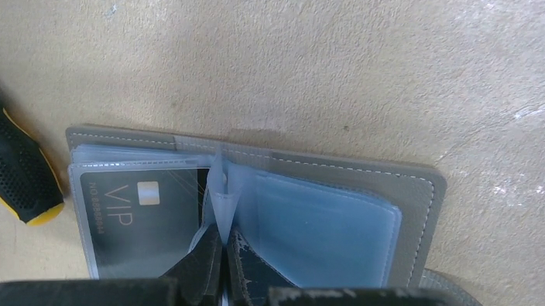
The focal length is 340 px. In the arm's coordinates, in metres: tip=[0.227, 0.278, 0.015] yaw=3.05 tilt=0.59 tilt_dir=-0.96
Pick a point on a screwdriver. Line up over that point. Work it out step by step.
Screwdriver: at (10, 161)
Spot straight below the gripper: (231, 228)
Offset right in the image ≈ -0.104 m
Offset up in the image ≈ 0.027 m
Image right, in the arm's axes = (cos(yaw), sin(yaw)) = (cos(3.05), sin(3.05)) = (-0.996, 0.091)
Image up, in the arm's axes = (-sin(yaw), cos(yaw)) = (-0.091, -0.996)
Move = offset right × image right + offset up × image up = -0.104 × (-0.996, 0.091) + 0.027 × (-0.091, -0.996) = (0.101, -0.036) m
New position = tip + move = (0.227, 0.278) + (0.101, -0.036) = (0.328, 0.242) m
Length of the move = √(0.101² + (-0.036)²) = 0.107 m
Lined up before moving (within 0.02 m)? 0.107 ≥ 0.02, so no
